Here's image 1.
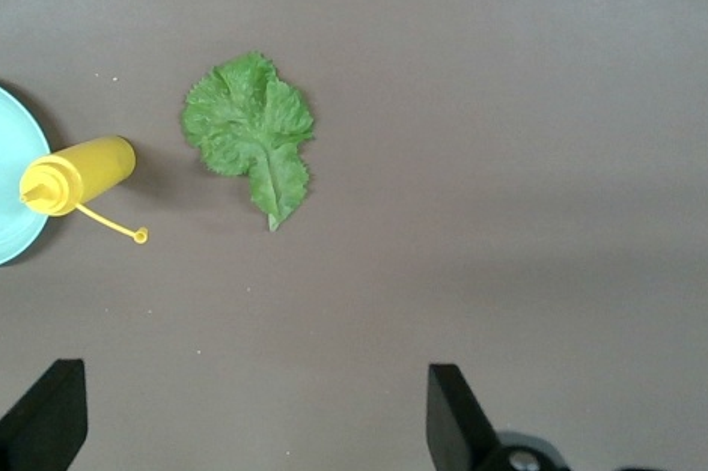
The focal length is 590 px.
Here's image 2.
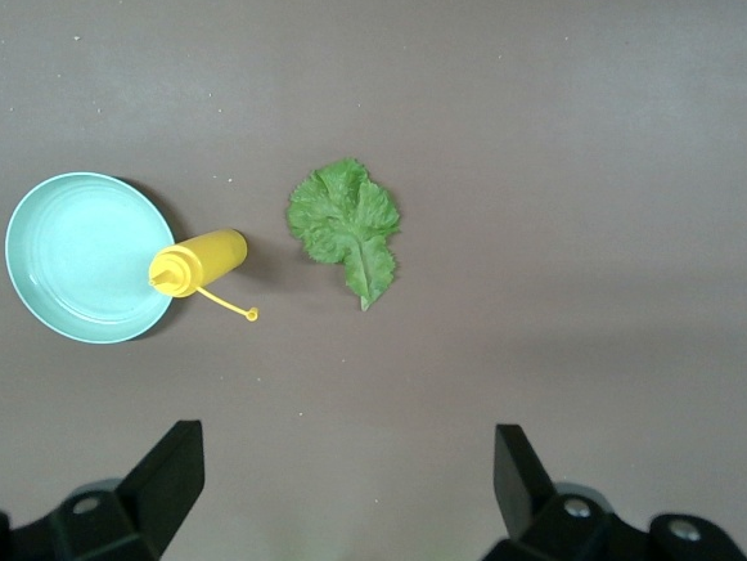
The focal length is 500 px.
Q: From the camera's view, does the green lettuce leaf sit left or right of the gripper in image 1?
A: Left.
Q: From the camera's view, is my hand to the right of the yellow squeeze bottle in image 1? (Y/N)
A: Y.
